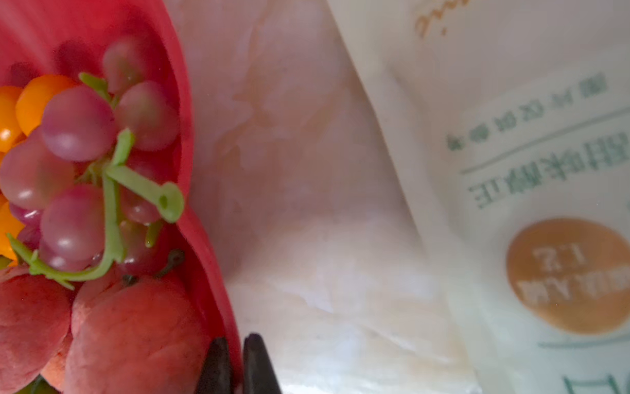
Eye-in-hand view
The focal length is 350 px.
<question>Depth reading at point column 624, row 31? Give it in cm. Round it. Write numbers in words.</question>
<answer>eight centimetres</answer>
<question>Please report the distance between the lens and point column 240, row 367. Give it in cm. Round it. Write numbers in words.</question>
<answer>eight centimetres</answer>
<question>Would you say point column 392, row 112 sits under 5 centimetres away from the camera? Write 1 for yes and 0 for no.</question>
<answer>0</answer>
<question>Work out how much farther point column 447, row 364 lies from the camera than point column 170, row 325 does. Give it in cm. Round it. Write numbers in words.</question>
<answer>three centimetres</answer>
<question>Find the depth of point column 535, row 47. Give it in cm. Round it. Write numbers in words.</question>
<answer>eight centimetres</answer>
